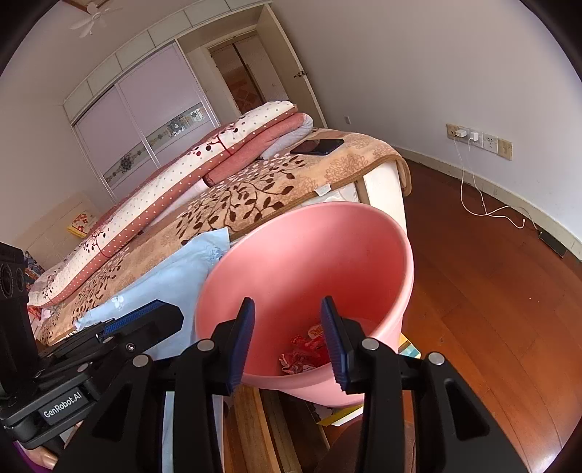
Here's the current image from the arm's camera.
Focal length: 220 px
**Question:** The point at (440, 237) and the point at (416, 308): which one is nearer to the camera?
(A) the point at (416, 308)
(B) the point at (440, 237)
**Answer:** A

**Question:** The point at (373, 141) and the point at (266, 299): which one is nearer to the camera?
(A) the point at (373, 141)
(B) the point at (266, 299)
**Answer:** B

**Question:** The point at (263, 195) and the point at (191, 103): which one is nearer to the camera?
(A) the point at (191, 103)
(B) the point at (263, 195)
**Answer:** B

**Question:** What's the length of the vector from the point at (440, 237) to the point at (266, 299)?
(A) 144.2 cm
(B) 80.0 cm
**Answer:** B

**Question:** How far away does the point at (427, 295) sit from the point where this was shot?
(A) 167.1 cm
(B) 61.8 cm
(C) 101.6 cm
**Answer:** B

